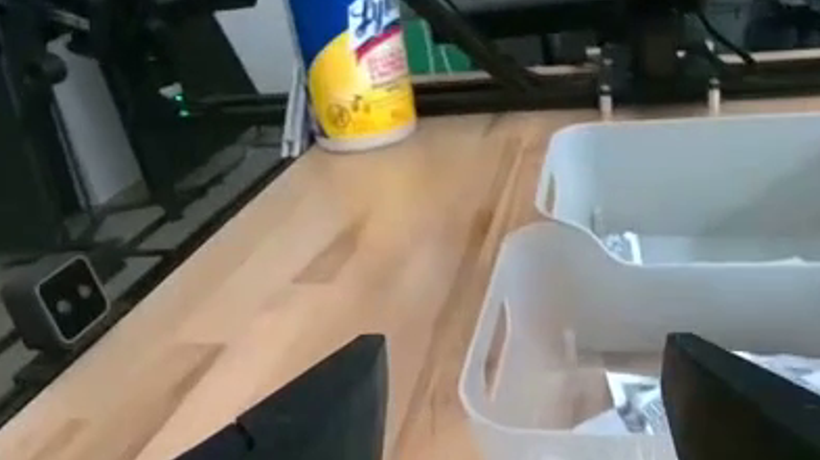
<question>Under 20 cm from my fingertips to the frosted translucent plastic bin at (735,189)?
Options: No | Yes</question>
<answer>No</answer>
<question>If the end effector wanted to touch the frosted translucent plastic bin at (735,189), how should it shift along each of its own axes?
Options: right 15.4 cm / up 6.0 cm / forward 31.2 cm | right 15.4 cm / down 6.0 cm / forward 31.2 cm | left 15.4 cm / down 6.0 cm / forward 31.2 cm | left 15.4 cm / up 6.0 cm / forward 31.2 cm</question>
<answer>right 15.4 cm / down 6.0 cm / forward 31.2 cm</answer>
